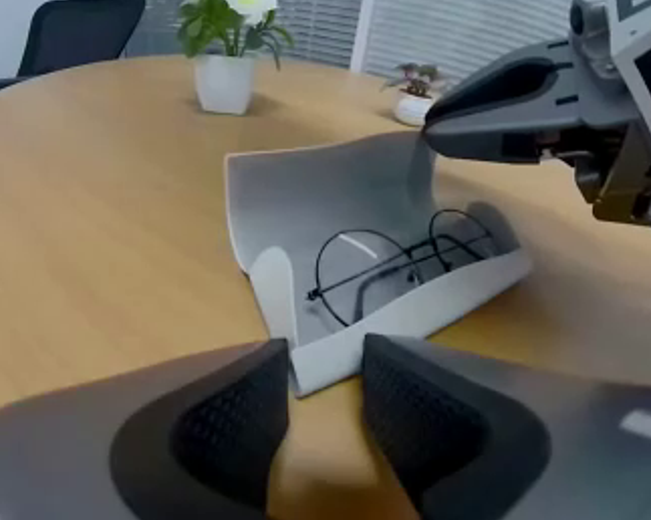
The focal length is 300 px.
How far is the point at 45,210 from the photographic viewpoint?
0.155 metres

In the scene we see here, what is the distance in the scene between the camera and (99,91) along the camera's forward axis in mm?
328

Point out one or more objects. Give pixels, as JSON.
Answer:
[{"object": "glasses", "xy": [402, 258]}]

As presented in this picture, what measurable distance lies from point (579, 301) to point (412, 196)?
139mm

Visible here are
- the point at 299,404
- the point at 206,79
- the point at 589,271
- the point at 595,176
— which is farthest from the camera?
the point at 206,79

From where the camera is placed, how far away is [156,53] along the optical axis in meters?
0.971

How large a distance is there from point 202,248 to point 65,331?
0.259 feet

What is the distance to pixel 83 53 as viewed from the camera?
2.187 feet

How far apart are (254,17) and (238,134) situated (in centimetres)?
12.0

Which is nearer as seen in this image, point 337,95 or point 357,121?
point 357,121

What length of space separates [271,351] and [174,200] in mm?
137

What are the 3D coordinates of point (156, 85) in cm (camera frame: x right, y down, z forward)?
(-25.9, -25.1, 37.2)

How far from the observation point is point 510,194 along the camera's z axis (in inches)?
11.09

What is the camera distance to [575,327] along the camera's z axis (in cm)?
15.9

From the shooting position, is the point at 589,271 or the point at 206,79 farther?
the point at 206,79

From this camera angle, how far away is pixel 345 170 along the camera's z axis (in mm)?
169

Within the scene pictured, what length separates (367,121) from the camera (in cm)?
37.7

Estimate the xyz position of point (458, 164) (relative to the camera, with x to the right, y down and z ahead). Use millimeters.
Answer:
(153, -105, 317)
